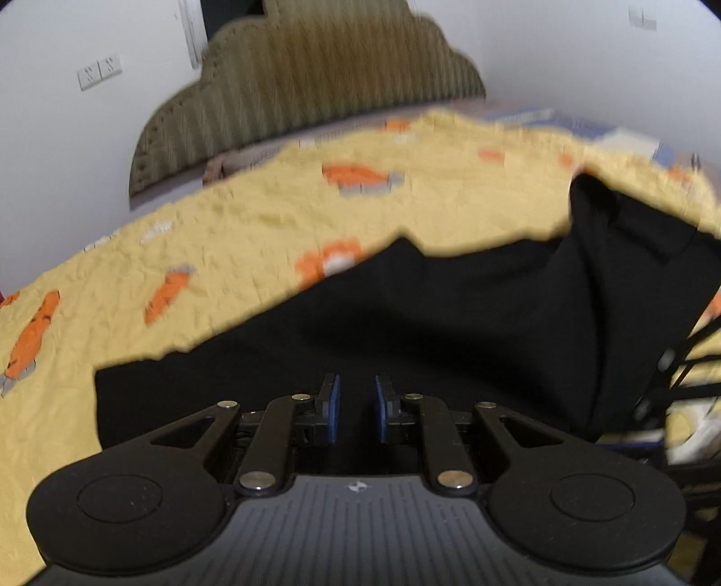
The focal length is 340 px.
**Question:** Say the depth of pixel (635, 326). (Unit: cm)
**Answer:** Approx. 18.8 cm

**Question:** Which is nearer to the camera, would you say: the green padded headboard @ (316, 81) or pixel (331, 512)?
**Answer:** Pixel (331, 512)

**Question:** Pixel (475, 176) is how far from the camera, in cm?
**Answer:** Approx. 46.8 cm

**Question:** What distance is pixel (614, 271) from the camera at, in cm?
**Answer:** Approx. 23.8 cm

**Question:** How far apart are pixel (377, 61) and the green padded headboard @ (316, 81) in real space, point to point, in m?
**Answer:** Approx. 0.364 m

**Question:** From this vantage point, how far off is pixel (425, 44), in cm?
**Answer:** Approx. 141.6 cm

